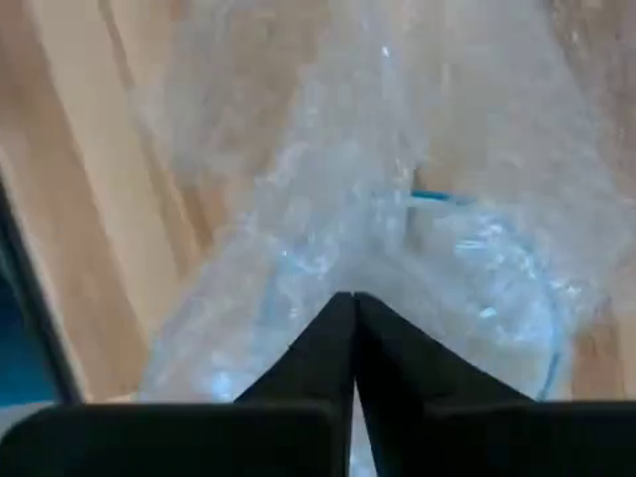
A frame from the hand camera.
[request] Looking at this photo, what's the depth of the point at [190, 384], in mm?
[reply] 243 mm
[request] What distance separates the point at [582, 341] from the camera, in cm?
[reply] 21.6 cm
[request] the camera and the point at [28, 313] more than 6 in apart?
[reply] yes
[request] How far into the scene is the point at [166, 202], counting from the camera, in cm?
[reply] 23.2 cm
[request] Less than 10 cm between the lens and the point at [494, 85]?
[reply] no
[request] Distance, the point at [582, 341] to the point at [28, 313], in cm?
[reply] 30.7 cm
